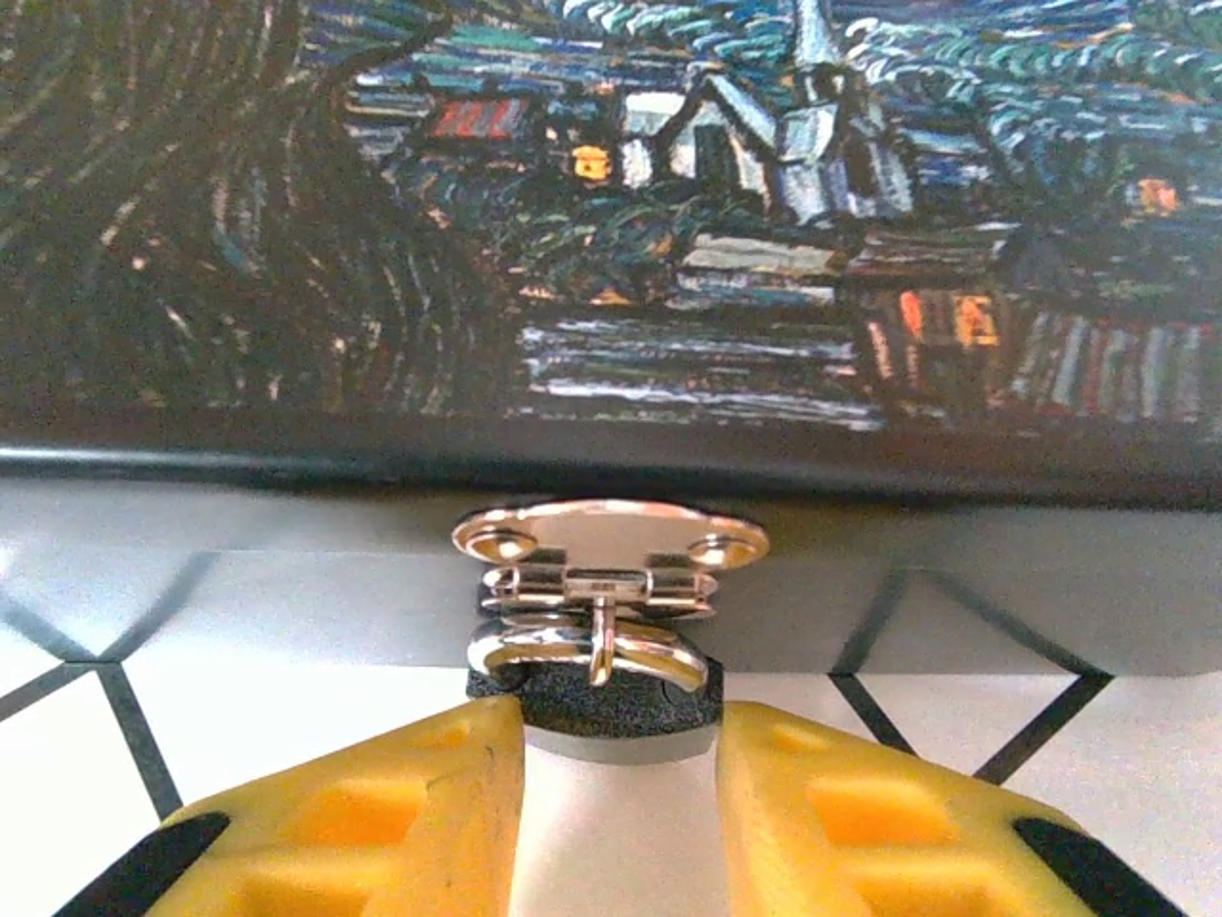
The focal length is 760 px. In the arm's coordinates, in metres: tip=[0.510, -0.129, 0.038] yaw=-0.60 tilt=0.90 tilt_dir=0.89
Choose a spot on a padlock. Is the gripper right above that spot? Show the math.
Padlock: pixel (596, 702)
Where the gripper would land: (608, 745)
Error right in the picture ≈ -0.002 m
Error up in the picture ≈ 0.005 m
Picture right, in the arm's axes = (cos(yaw), sin(yaw)) = (cos(-0.60), sin(-0.60)) = (0.825, -0.565)
Picture up, in the arm's axes = (-sin(yaw), cos(yaw)) = (0.565, 0.825)
Move = error right × picture right + error up × picture up = -0.002 × (0.825, -0.565) + 0.005 × (0.565, 0.825) = (0.001, 0.005) m
Target = tip + move = (0.510, -0.129) + (0.001, 0.005) = (0.511, -0.124) m
Distance to move = √(0.001² + 0.005²) = 0.005 m
Lined up (within 0.02 m)? 0.005 < 0.02, so yes
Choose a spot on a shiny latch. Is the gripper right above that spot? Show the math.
Shiny latch: pixel (608, 570)
Where the gripper would land: (608, 745)
Error right in the picture ≈ -0.004 m
Error up in the picture ≈ 0.014 m
Picture right, in the arm's axes = (cos(yaw), sin(yaw)) = (cos(-0.60), sin(-0.60)) = (0.825, -0.565)
Picture up, in the arm's axes = (-sin(yaw), cos(yaw)) = (0.565, 0.825)
Move = error right × picture right + error up × picture up = -0.004 × (0.825, -0.565) + 0.014 × (0.565, 0.825) = (0.005, 0.014) m
Target = tip + move = (0.510, -0.129) + (0.005, 0.014) = (0.515, -0.115) m
Distance to move = √(0.005² + 0.014²) = 0.015 m
Lined up (within 0.02 m)? 0.015 < 0.02, so yes
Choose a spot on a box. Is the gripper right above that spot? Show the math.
Box: pixel (631, 213)
Where the gripper would land: (608, 745)
Error right in the picture ≈ -0.004 m
Error up in the picture ≈ 0.043 m
Picture right, in the arm's axes = (cos(yaw), sin(yaw)) = (cos(-0.60), sin(-0.60)) = (0.825, -0.565)
Picture up, in the arm's axes = (-sin(yaw), cos(yaw)) = (0.565, 0.825)
Move = error right × picture right + error up × picture up = -0.004 × (0.825, -0.565) + 0.043 × (0.565, 0.825) = (0.021, 0.038) m
Target = tip + move = (0.510, -0.129) + (0.021, 0.038) = (0.531, -0.091) m
Distance to move = √(0.021² + 0.038²) = 0.043 m
Lined up (within 0.02 m)? 0.043 ≥ 0.02, so no
